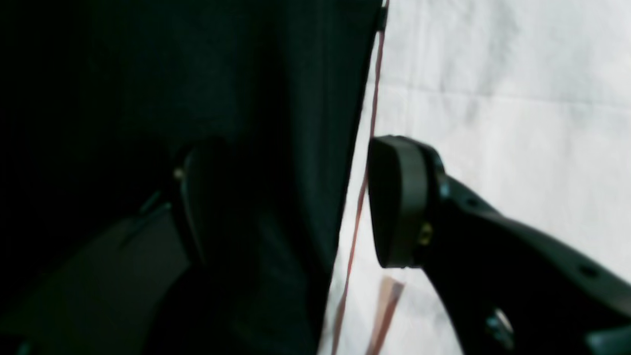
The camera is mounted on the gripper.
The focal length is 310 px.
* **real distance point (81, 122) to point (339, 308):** 163 millimeters.
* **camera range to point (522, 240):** 60 millimeters.
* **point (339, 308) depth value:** 164 millimeters.
